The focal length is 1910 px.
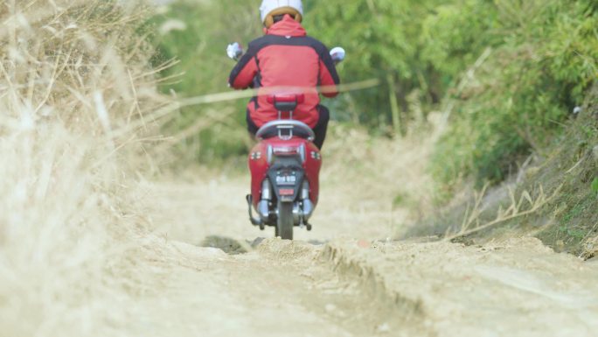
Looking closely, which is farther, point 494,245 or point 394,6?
point 394,6

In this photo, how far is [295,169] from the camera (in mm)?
13023

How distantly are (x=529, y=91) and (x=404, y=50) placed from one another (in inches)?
565

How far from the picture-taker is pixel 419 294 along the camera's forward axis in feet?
25.1

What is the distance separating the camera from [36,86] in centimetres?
1016

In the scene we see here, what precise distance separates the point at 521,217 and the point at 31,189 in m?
6.78

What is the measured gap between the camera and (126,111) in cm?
1059

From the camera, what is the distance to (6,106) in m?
9.60

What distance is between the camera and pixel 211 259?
423 inches

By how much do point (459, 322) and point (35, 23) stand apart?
3934mm

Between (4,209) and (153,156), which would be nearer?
(4,209)

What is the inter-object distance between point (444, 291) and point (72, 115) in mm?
2553

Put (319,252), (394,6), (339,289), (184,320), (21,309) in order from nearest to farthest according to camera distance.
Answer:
(21,309)
(184,320)
(339,289)
(319,252)
(394,6)

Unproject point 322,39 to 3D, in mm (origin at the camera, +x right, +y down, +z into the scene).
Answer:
(395, -2189, 32469)

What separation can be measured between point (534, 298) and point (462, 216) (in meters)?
9.80

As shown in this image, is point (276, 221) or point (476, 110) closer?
point (276, 221)

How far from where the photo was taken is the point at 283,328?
7480mm

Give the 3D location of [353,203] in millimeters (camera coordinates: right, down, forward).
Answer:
(750, 480, 26156)

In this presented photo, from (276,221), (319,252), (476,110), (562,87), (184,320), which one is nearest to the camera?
(184,320)

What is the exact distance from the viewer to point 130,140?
970 centimetres

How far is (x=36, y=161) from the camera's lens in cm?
864

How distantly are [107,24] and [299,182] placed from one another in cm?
256

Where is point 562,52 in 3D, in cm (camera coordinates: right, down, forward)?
(225, -99, 1625)
